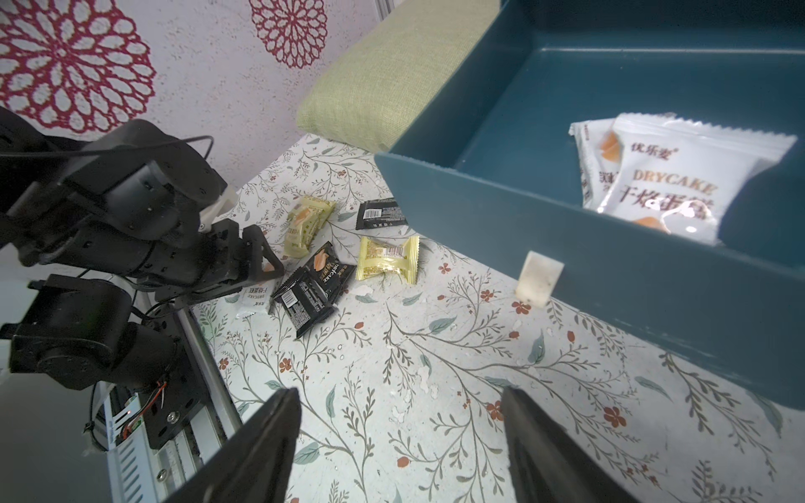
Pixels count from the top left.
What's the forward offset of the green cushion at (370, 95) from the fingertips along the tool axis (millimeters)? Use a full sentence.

Measured along the approach axis, the fingertips are short of the green cushion at (370, 95) by 379 mm.

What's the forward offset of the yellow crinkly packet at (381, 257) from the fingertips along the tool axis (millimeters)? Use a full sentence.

Measured along the approach axis, the fingertips are short of the yellow crinkly packet at (381, 257) by 239 mm.

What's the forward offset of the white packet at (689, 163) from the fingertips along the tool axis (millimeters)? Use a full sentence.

Measured along the approach axis, the fingertips are short of the white packet at (689, 163) by 58 mm.

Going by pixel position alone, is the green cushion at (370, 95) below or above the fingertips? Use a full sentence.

The green cushion at (370, 95) appears above the fingertips in the photo.

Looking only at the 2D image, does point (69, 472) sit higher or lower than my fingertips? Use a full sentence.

Point (69, 472) is lower in the 2D image.

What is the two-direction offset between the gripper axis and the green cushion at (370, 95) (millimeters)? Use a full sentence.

The in-plane displacement from the gripper axis to the green cushion at (370, 95) amounts to 44 mm left and 89 mm up.

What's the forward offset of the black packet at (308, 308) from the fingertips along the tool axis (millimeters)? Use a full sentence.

Measured along the approach axis, the fingertips are short of the black packet at (308, 308) by 218 mm.

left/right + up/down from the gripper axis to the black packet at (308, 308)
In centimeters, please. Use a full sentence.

To line the gripper up with the black packet at (308, 308) in its own frame, it should move 11.5 cm left and 13.2 cm down.

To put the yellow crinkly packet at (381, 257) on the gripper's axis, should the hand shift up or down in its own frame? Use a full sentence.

For pointing at the yellow crinkly packet at (381, 257), the required vertical shift in the tool frame is down.

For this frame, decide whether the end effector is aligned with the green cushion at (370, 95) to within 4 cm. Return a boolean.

False

